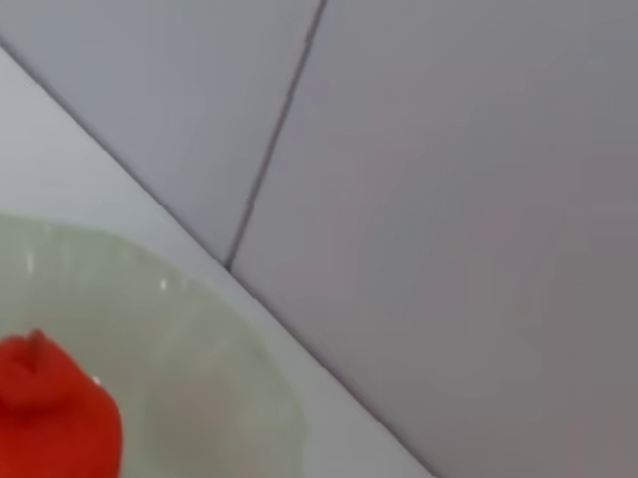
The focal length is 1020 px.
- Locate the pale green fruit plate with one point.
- column 229, row 390
